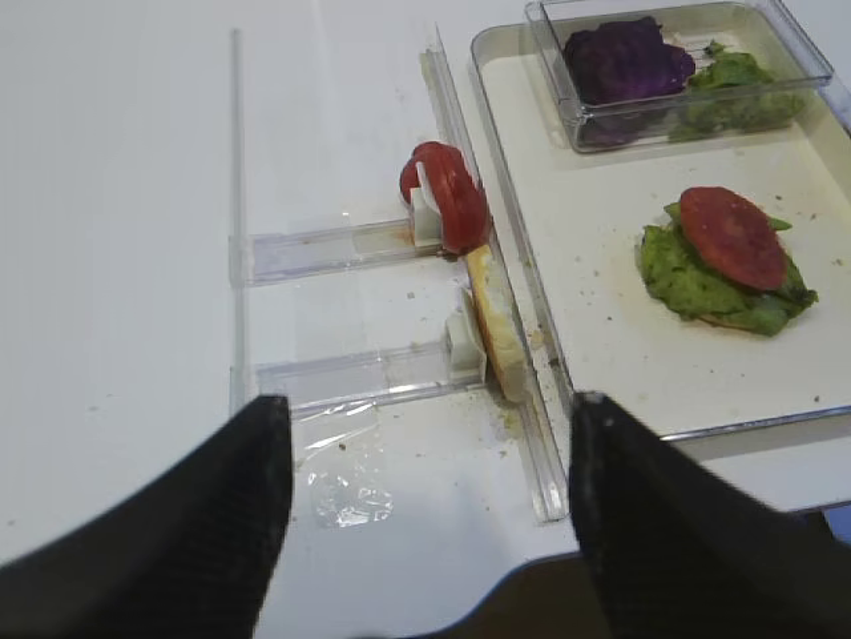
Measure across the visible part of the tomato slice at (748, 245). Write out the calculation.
Actual size ≈ 7.5 cm
Endpoints: (681, 203), (786, 269)
Apparent size = sqrt((786 - 681)^2 + (269 - 203)^2) = 124 px
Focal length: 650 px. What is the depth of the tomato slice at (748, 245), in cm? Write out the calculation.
Distance from the camera = focal length * actual size / apparent size = 650 * 7.5 / 124 = 39.3 cm
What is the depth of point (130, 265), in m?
0.453
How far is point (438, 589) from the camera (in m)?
0.340
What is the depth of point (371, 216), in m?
0.473
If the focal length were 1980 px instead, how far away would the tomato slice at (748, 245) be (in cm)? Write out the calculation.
Distance from the camera = focal length * actual size / apparent size = 1980 * 7.5 / 124 = 119.8 cm
